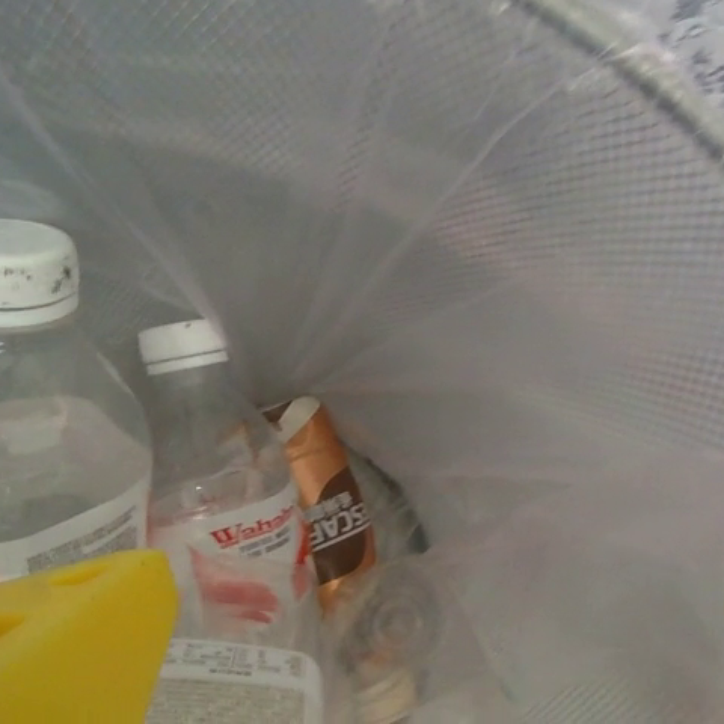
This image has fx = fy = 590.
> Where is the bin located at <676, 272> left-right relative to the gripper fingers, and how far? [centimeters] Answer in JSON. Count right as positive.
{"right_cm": 6.3}
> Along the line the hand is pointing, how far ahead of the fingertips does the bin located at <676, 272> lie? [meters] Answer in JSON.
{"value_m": 0.092}
